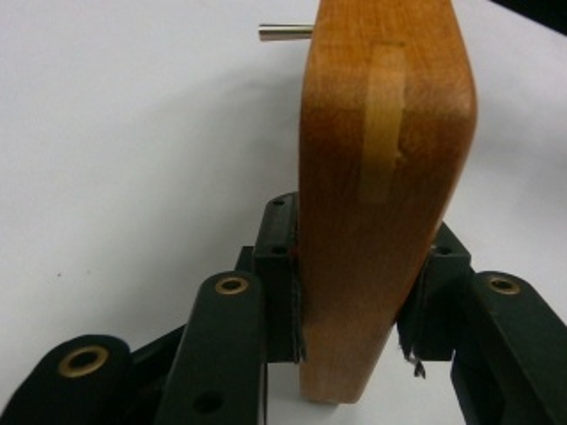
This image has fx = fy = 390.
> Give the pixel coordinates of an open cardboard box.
I'd need a view that shows the open cardboard box, and this one doesn't.
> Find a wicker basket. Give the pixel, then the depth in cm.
I can't spot any wicker basket.
